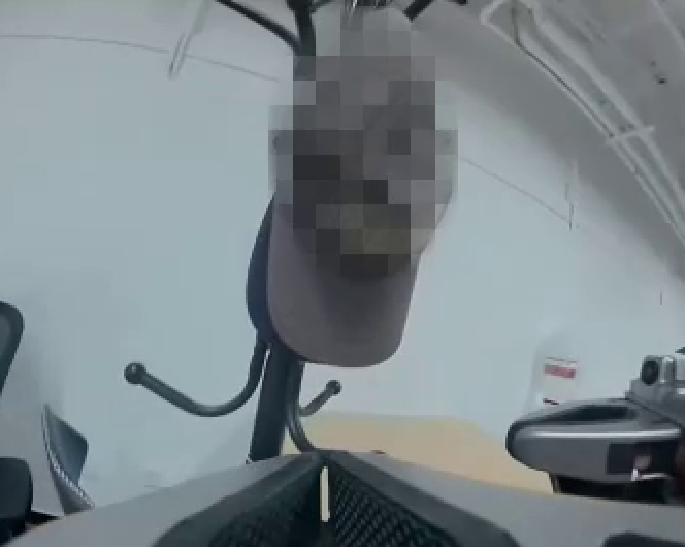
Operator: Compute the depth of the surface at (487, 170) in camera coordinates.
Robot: 68.8 in
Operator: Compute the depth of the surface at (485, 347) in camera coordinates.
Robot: 65.8 in
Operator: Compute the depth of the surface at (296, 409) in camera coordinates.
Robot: 10.3 in
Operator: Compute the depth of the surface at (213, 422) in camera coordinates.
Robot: 43.5 in
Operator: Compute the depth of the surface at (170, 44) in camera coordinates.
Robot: 44.2 in
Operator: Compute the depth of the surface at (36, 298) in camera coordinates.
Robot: 34.4 in
